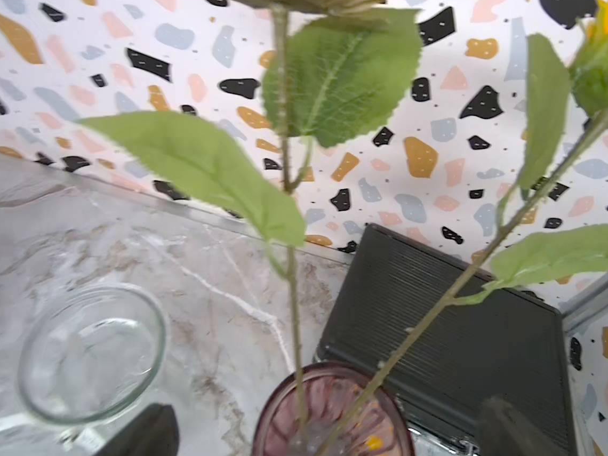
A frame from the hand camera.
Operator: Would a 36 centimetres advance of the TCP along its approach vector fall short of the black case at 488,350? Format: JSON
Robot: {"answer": false}
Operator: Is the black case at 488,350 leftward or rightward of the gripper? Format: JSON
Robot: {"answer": "right"}
